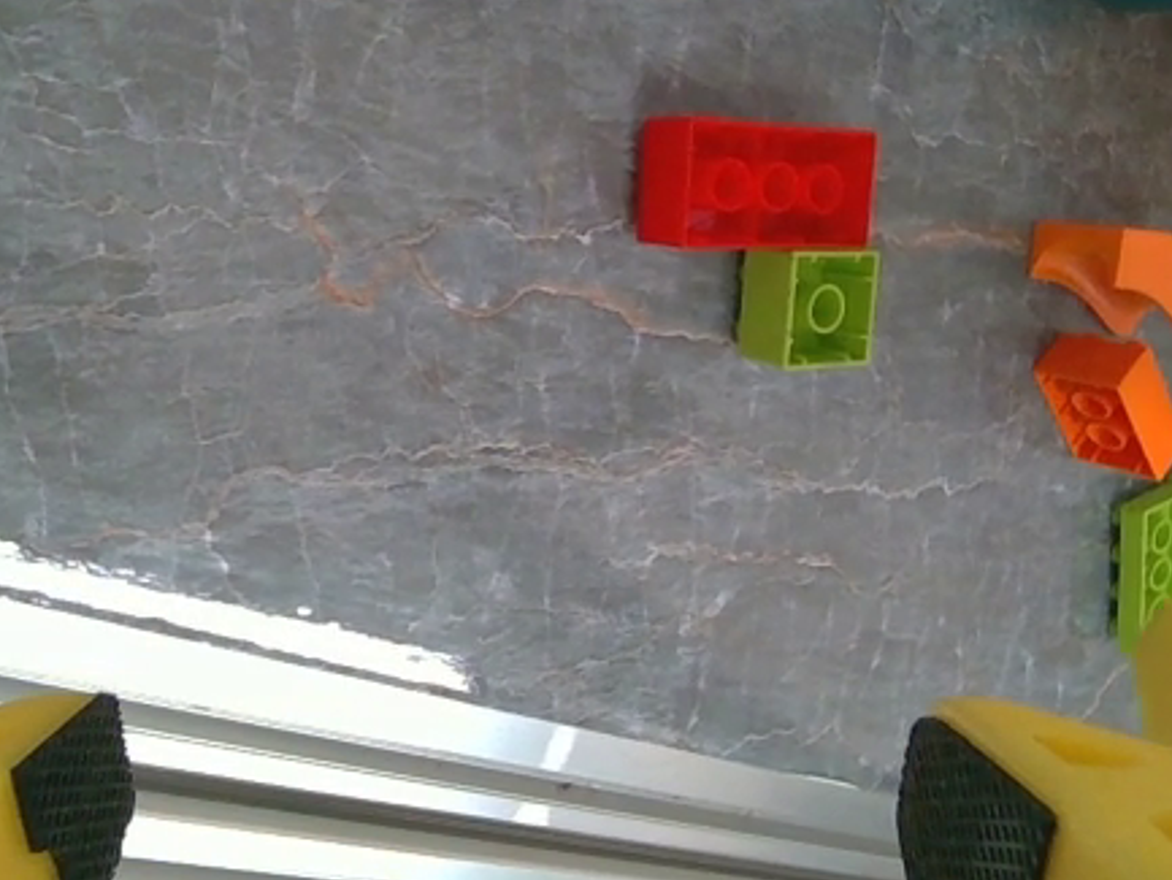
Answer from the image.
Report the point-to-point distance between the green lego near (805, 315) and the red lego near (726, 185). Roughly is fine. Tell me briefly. Just about 4 centimeters.
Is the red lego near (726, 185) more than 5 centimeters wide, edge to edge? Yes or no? No
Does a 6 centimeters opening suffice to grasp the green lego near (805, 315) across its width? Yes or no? Yes
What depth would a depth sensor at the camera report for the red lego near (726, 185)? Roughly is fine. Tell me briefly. Roughly 27 centimeters from the viewpoint.
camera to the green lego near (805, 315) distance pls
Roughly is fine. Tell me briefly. I'd estimate 28 centimeters.
